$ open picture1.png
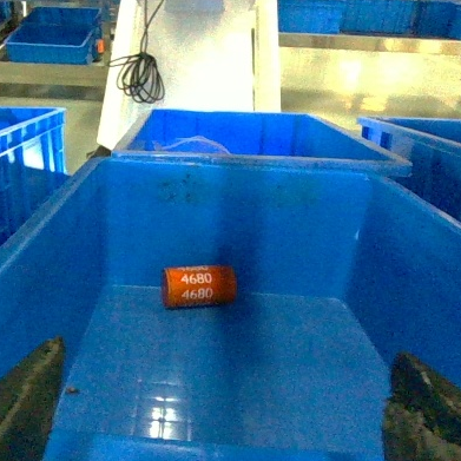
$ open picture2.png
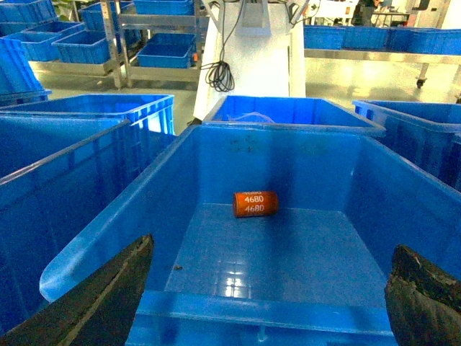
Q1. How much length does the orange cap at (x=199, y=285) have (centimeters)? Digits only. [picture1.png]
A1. 8.5

